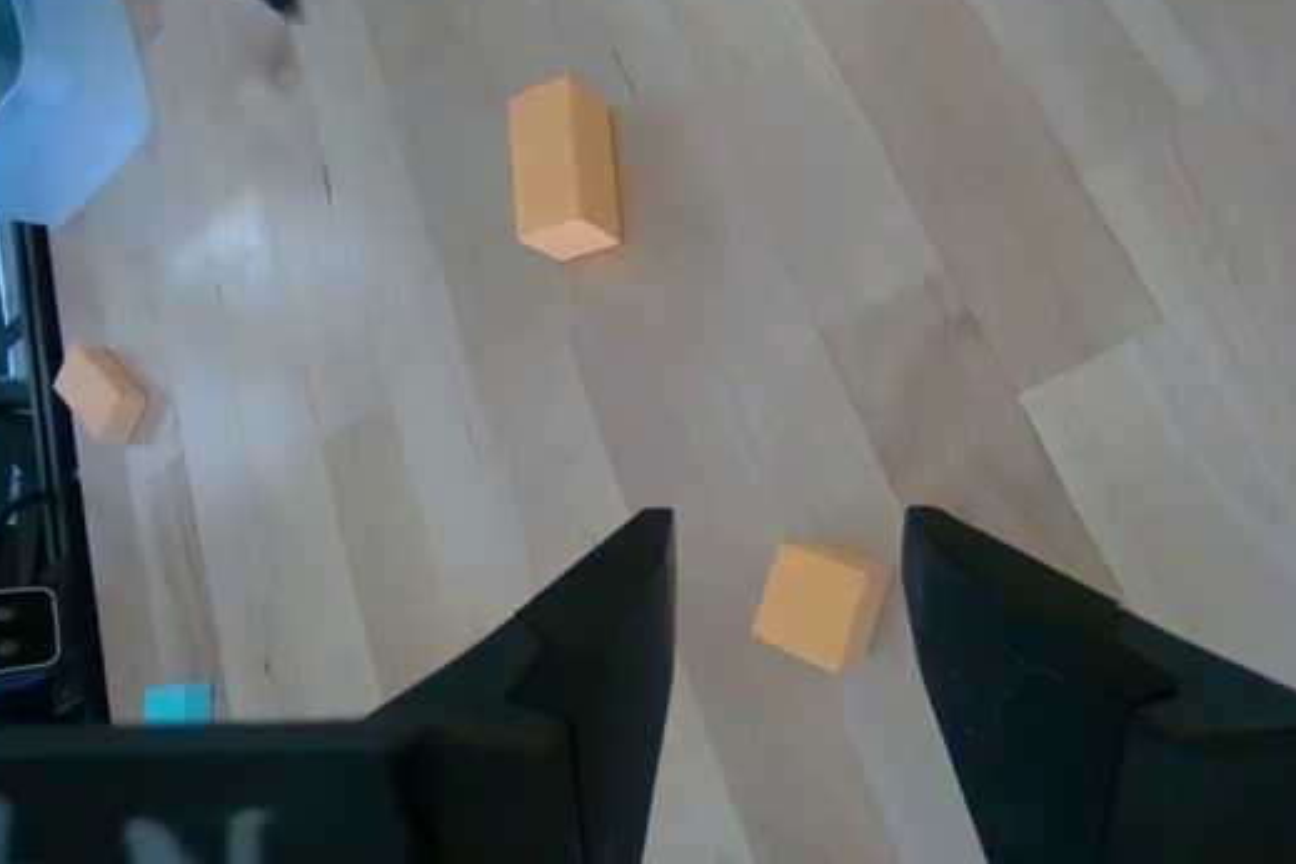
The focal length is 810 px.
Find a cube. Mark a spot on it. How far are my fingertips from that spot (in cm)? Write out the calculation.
Where the fingertips would meet: pixel (796, 548), depth ~ 10.9 cm
Cube: pixel (817, 600), depth ~ 24.0 cm
Forward = object depth - fingertip depth = 24.0 - 10.9 = 13.1 cm
Right of the fingertips ~ 1.9 cm
Down from the fingertips ~ 3.8 cm
Distance = sqrt(forward**2 + right**2 + down**2) = sqrt(13.1**2 + 1.9**2 + 3.8**2) = 13.8 cm
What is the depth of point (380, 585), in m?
0.351
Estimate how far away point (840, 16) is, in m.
0.295
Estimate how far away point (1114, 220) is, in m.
0.246
